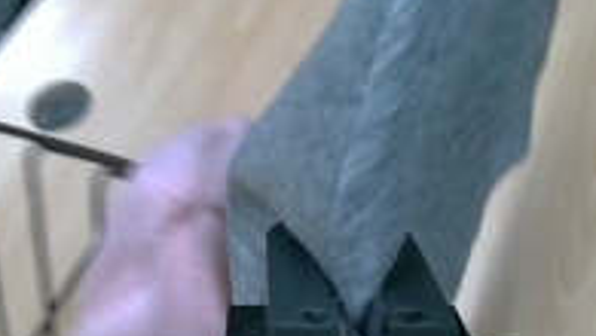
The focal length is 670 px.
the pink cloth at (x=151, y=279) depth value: 215 mm
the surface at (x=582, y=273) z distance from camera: 399 mm
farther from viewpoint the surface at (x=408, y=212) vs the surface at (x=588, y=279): the surface at (x=588, y=279)
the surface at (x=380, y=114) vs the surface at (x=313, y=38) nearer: the surface at (x=380, y=114)
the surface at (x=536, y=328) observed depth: 380 mm
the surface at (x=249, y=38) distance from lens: 527 mm
